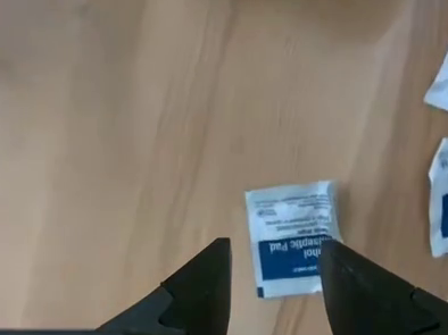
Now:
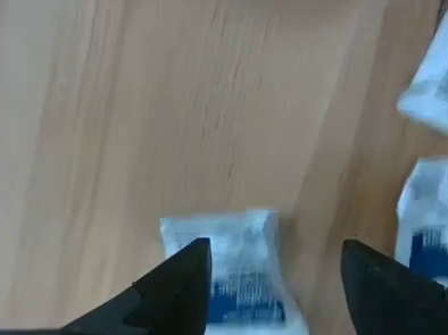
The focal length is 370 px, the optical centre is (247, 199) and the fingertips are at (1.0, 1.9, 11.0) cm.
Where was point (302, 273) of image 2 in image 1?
[356, 232]
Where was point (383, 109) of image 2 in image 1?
[413, 103]
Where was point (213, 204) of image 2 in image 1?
[286, 178]
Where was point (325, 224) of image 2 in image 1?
[373, 191]
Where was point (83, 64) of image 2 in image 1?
[191, 82]
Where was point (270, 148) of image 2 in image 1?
[329, 134]
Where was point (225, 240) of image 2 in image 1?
[295, 207]
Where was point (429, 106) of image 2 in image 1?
out of view
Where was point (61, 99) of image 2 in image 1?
[174, 109]
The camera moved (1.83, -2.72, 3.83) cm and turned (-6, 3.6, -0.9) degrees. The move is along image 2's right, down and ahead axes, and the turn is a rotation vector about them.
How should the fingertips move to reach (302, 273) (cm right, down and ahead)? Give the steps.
Same point in image 1: (356, 232)
Lens distortion: small
Corrected for the turn = (356, 232) rotated by (6, -3.6, 0.9) degrees = (331, 194)
Shift in y = 194 - 273 = -79 px
Pixels from centre = 194 - 199 = -5 px
Depth = (focal length × move down - pixels from centre × move ahead) / shift = (370 × (-2.72) - (-5) × 3.83) / (-79) = (-1006.4 - (-19.15)) / (-79) = -987.25 / (-79) = 12.5 cm
Right of the camera = (x - centre x) × depth / focal length = (302 - 247) × 12.5 / 370 = 1.9 cm
Down from the camera = (y - centre y) × depth / focal length = (273 - 199) × 12.5 / 370 = 2.5 cm
Offset = (right, down, depth) - fingertips = (1.9, 2.5, 12.5) - (1.0, 1.9, 11.0) = (0.9, 0.6, 1.5) cm
Would the fingertips close on that exact spot? maybe
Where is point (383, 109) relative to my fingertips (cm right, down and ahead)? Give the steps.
Same point in image 1: (413, 103)
Lens distortion: small
Corrected for the turn = (413, 103) rotated by (6, -3.6, 0.9) degrees = (392, 66)
Shift in y = 66 - 109 = -43 px
Pixels from centre = 66 - 199 = -133 px
Depth = (focal length × move down - pixels from centre × move ahead) / shift = (370 × (-2.72) - (-133) × 3.83) / (-43) = (-1006.4 - (-509.39)) / (-43) = -497.01 / (-43) = 11.6 cm
Right of the camera = (x - centre x) × depth / focal length = (383 - 247) × 11.6 / 370 = 4.3 cm
Down from the camera = (y - centre y) × depth / focal length = (109 - 199) × 11.6 / 370 = -2.8 cm
Offset = (right, down, depth) - fingertips = (4.3, -2.8, 11.6) - (1.0, 1.9, 11.0) = (3.3, -4.7, 0.6) cm
Would the fingertips close on that exact spot? no
